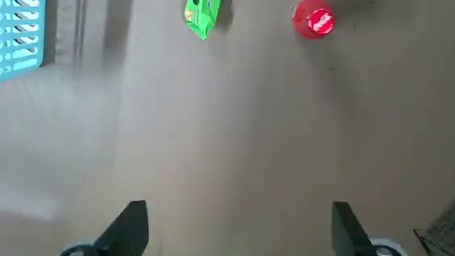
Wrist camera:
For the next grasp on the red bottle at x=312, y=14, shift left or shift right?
right
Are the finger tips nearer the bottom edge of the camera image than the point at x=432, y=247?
no
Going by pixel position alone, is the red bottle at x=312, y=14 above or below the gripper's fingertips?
above
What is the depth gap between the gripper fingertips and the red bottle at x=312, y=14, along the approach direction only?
approximately 17.6 cm
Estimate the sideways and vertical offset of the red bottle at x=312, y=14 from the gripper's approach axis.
6.2 cm right / 11.6 cm up
